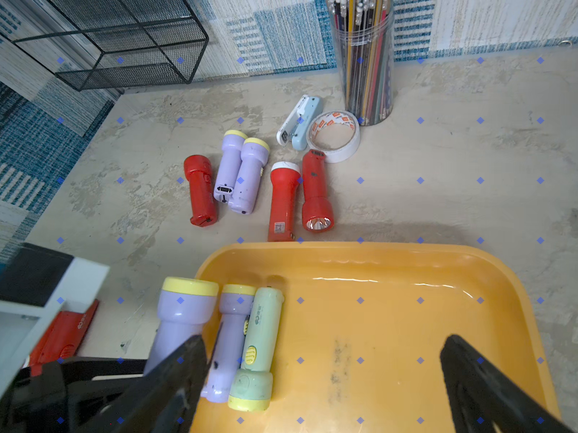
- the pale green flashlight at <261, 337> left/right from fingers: Left: 7.6 cm
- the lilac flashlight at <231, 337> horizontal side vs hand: Left
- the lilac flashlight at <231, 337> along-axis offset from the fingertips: 14.1 cm
